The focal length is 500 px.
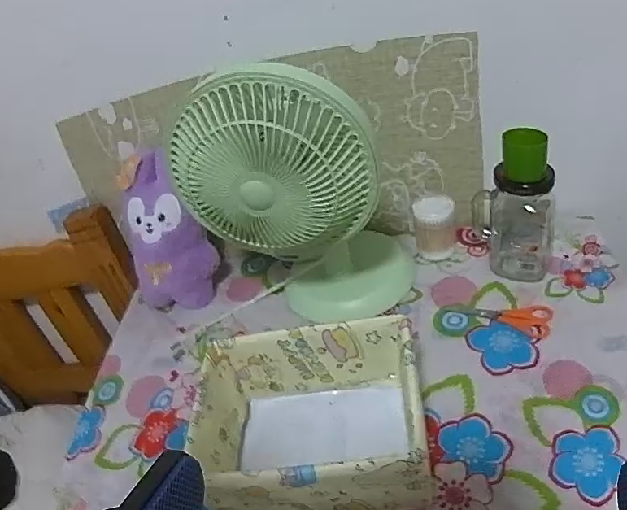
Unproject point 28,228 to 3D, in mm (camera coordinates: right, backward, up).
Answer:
(-508, -786, 59)

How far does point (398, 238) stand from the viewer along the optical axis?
0.71 meters

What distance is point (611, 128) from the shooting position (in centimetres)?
59.5

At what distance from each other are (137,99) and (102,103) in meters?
0.06

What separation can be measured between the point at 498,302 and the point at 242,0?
48.6 cm

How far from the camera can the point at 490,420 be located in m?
0.44

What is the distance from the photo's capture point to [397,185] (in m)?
0.69

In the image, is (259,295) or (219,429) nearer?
(219,429)

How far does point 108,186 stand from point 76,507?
46.0 centimetres

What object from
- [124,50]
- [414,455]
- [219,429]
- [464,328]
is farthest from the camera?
[124,50]

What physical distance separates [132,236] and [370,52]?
40.1 cm

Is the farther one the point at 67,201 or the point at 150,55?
the point at 67,201

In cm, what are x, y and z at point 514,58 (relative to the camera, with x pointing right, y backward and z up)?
(24.1, -56.4, 25.5)

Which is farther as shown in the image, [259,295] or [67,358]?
[67,358]

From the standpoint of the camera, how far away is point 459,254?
0.66m

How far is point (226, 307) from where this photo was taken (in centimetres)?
68.6

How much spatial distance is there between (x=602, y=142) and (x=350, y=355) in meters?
0.47

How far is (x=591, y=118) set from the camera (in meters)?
0.59

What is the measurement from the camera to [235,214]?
488mm

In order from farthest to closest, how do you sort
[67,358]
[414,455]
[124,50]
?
[67,358]
[124,50]
[414,455]

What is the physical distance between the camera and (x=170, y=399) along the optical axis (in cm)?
57.4

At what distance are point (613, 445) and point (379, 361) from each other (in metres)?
0.24

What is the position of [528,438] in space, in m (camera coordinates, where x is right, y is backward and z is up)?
(0.198, -0.416, -0.171)
